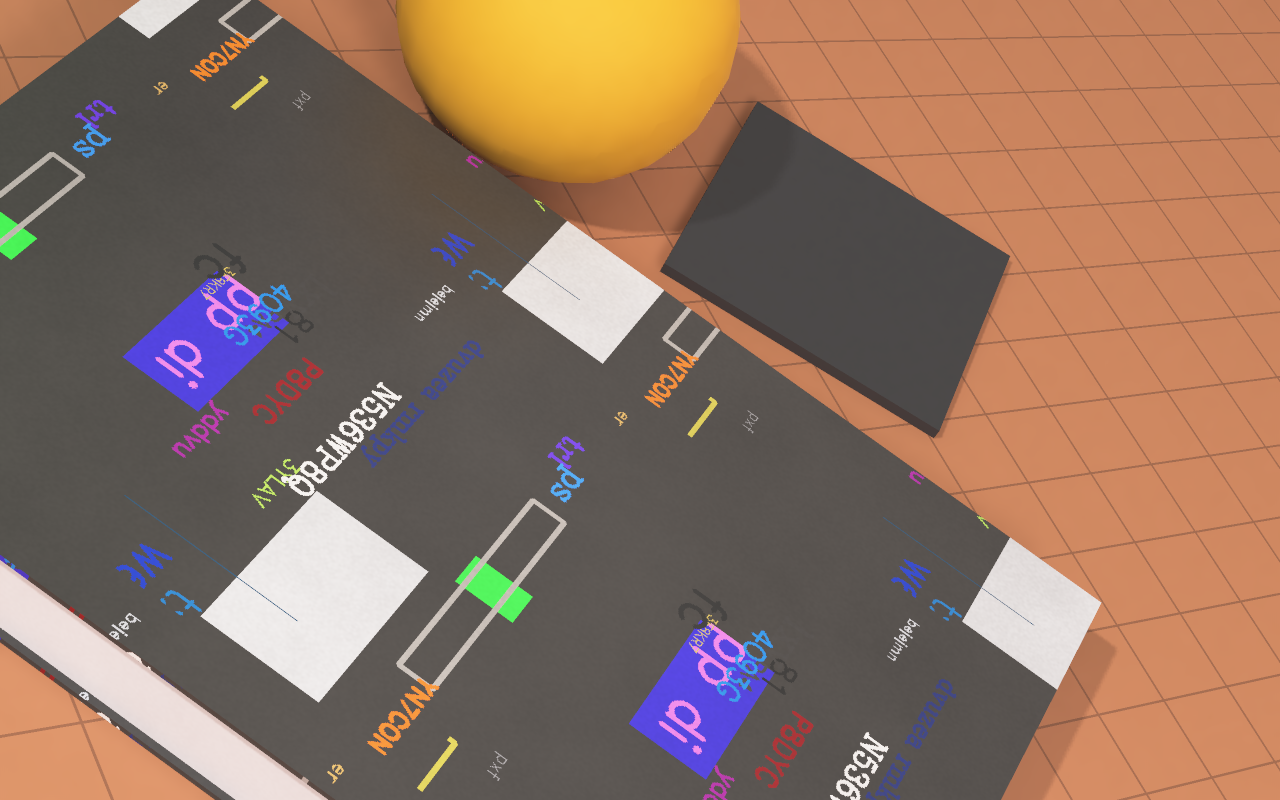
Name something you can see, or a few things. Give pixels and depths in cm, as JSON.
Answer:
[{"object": "tile", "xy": [840, 268], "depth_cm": 55.7}]

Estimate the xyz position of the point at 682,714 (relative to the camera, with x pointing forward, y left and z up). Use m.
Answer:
(0.442, -0.007, -0.050)

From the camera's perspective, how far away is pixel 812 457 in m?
0.495

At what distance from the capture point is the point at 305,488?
1.442ft

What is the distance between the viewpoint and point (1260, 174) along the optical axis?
651mm

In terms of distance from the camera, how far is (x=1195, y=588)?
544 millimetres

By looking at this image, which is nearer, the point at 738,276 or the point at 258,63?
the point at 258,63

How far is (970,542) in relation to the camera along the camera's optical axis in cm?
49.8

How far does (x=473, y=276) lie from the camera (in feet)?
1.601

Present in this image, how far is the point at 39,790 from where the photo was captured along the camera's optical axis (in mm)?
404

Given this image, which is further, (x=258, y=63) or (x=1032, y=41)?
(x=1032, y=41)

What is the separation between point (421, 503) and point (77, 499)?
58mm

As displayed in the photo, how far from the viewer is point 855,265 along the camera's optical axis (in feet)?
1.838

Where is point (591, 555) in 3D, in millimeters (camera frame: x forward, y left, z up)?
(456, 8, -26)

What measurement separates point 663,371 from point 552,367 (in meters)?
0.022

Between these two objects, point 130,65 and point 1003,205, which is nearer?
point 130,65

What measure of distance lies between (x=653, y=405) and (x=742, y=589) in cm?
4.0

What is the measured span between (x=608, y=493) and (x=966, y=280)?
0.134 meters
